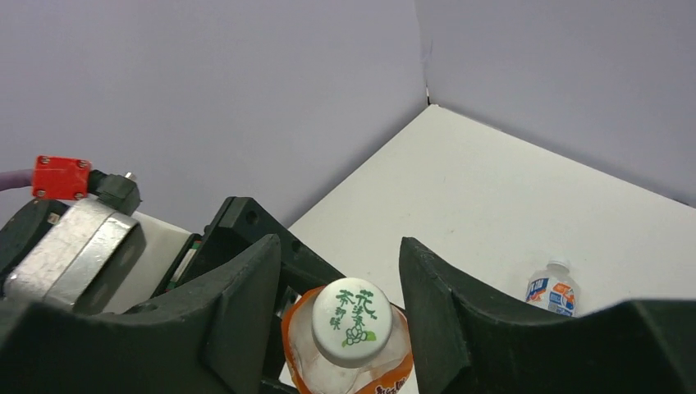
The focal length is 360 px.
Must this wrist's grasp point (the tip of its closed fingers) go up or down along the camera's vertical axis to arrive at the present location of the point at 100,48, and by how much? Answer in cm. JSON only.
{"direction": "up", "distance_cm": 20.4}

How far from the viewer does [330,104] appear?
73.6 cm

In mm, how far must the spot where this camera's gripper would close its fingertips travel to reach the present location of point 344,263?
580

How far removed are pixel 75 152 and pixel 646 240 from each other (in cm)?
88.6

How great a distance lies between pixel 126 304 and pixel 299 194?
64.2cm

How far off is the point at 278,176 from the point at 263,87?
18.8 cm

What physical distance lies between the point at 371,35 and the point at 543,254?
52.8 cm

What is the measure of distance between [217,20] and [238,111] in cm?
14.4

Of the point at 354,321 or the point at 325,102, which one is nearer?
the point at 354,321

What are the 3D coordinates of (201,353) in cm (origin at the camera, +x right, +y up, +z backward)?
(-2.8, -3.0, -6.8)

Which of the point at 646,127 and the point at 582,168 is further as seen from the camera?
the point at 582,168

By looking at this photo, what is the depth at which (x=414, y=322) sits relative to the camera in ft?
0.383

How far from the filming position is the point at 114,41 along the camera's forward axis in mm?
448

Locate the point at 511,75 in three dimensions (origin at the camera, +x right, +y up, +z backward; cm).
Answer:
(33.1, 24.0, -70.4)

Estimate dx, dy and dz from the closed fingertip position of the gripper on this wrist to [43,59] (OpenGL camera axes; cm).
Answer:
(-35.3, 18.0, -26.5)

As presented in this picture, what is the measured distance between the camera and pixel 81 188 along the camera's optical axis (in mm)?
147

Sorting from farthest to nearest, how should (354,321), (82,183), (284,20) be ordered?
(284,20) → (82,183) → (354,321)

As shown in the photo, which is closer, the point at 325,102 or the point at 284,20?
the point at 284,20

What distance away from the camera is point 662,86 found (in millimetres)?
521

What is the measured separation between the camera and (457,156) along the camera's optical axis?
81.0 centimetres

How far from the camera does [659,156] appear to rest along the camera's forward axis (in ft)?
1.939

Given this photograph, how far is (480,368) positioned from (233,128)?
2.015ft

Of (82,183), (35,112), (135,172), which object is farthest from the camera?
(135,172)

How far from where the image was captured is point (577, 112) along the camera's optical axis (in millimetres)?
649

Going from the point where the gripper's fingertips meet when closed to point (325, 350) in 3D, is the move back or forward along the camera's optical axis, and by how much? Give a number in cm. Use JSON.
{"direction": "back", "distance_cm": 2.6}

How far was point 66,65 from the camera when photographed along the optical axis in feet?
1.410

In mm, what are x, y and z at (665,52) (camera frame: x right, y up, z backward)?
(446, 200, -491)
